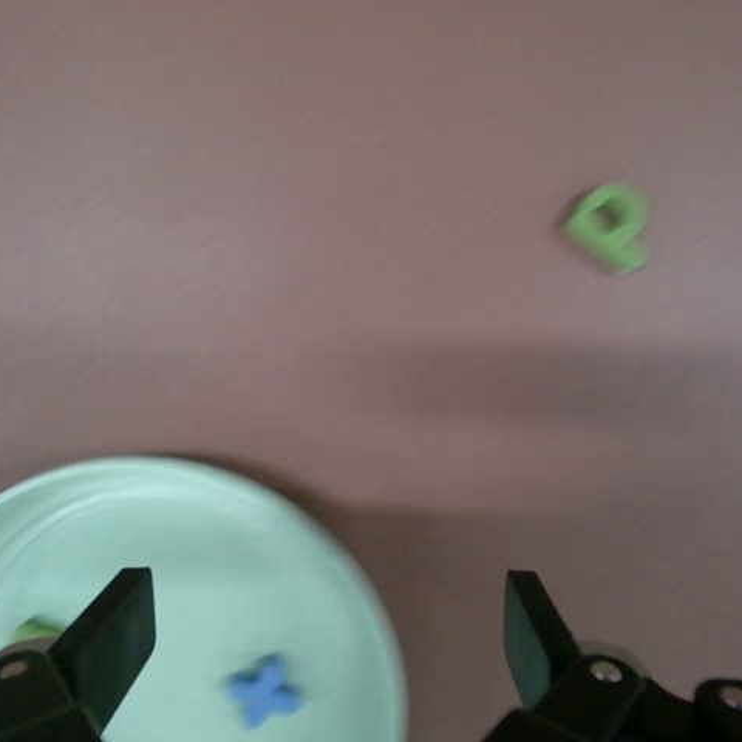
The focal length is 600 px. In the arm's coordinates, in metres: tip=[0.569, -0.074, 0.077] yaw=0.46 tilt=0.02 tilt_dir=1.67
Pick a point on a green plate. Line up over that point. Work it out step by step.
Green plate: pixel (175, 534)
Going straight down, the gripper lands at: (340, 513)
Offset right in the image ≈ -0.068 m
Offset up in the image ≈ -0.006 m
Image right, in the arm's axes = (cos(yaw), sin(yaw)) = (cos(0.46), sin(0.46)) = (0.896, 0.444)
Image up, in the arm's axes = (-sin(yaw), cos(yaw)) = (-0.444, 0.896)
Move = offset right × image right + offset up × image up = -0.068 × (0.896, 0.444) + (-0.006) × (-0.444, 0.896) = (-0.058, -0.036) m
Goal = tip + move = (0.569, -0.074) + (-0.058, -0.036) = (0.511, -0.110) m
Distance to move = √((-0.058)² + (-0.036)²) = 0.068 m
Lined up already (within 0.02 m)? 0.068 ≥ 0.02, so no
